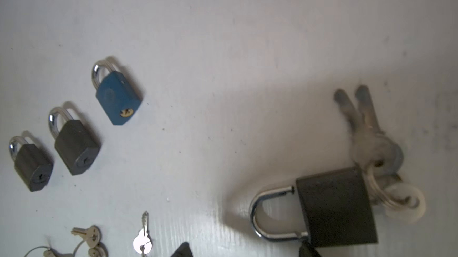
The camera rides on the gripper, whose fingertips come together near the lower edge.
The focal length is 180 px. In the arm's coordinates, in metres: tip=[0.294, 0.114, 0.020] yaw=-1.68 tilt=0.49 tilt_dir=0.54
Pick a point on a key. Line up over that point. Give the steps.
Key: at (393, 194)
Where the gripper would land: (251, 238)
Gap right in the image: about 0.070 m
Gap up in the image: about 0.033 m
Image right, in the arm's axes = (cos(yaw), sin(yaw)) = (cos(-1.68), sin(-1.68)) = (-0.109, -0.994)
Image up, in the arm's axes = (-sin(yaw), cos(yaw)) = (0.994, -0.109)
Move = gap right * image right + gap up * image up = 0.070 * (-0.109, -0.994) + 0.033 * (0.994, -0.109) = (0.025, -0.073) m
Goal = tip + move = (0.294, 0.114) + (0.025, -0.073) = (0.319, 0.041) m
Distance to move = sqrt(0.025^2 + (-0.073)^2) = 0.077 m
Lined up to begin with (within 0.02 m)? 0.077 >= 0.02, so no
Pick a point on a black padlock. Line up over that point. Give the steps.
Black padlock: at (335, 207)
Where the gripper would land: (251, 238)
Gap right in the image: about 0.044 m
Gap up in the image: about 0.027 m
Image right, in the arm's axes = (cos(yaw), sin(yaw)) = (cos(-1.68), sin(-1.68)) = (-0.109, -0.994)
Image up, in the arm's axes = (-sin(yaw), cos(yaw)) = (0.994, -0.109)
Move = gap right * image right + gap up * image up = 0.044 * (-0.109, -0.994) + 0.027 * (0.994, -0.109) = (0.022, -0.047) m
Goal = tip + move = (0.294, 0.114) + (0.022, -0.047) = (0.316, 0.067) m
Distance to move = sqrt(0.022^2 + (-0.047)^2) = 0.052 m
Lined up to begin with (within 0.02 m)? 0.052 >= 0.02, so no
